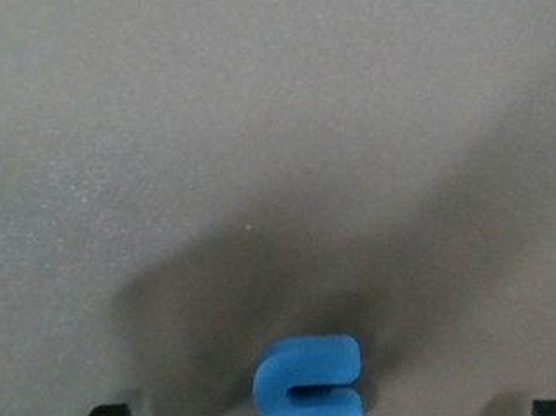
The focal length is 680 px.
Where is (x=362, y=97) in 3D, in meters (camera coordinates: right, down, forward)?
(0.018, -0.024, 0.143)

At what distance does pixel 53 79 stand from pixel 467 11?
8.9 cm

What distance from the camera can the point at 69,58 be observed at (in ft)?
0.490

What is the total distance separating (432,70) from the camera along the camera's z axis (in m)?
0.140

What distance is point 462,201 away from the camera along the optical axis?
14.6cm

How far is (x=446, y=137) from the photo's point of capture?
14.3 cm

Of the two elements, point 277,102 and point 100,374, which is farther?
point 100,374

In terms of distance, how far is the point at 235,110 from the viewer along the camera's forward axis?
0.148 meters

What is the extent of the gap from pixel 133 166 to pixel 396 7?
66 mm

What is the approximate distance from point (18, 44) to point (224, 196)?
54 mm

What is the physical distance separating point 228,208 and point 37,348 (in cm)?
5.6

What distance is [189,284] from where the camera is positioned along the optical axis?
0.521 feet

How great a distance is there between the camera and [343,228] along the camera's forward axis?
0.496ft

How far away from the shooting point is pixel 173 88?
0.148 metres

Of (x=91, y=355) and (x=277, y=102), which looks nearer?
(x=277, y=102)

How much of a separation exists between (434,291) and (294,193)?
39 millimetres

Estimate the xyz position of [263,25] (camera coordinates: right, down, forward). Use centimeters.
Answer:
(-0.3, -3.9, 14.2)

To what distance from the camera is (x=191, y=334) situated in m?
0.162

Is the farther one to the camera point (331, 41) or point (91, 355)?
point (91, 355)

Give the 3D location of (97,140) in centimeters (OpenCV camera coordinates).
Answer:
(-3.9, -1.5, 15.3)
